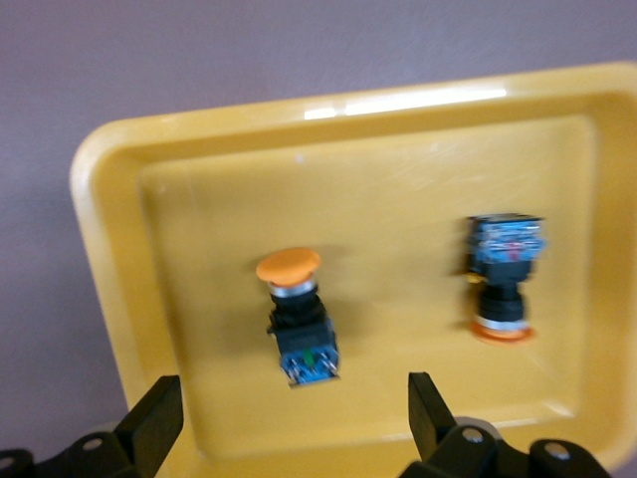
> Edge to edge, how wide is the orange-yellow-capped button at [286, 268]? I need it in inches.
about 1.4 inches
> Need depth of the orange-yellow-capped button at [286, 268] from the camera. I need it in inches.
about 8.7 inches
